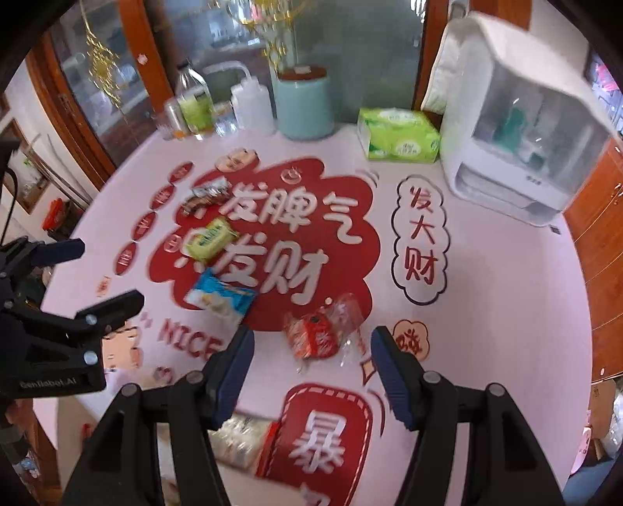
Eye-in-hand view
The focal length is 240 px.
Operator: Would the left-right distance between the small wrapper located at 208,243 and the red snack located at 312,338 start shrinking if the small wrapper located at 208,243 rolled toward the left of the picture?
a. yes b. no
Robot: b
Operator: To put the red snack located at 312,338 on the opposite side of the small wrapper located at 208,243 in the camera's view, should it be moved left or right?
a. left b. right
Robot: a
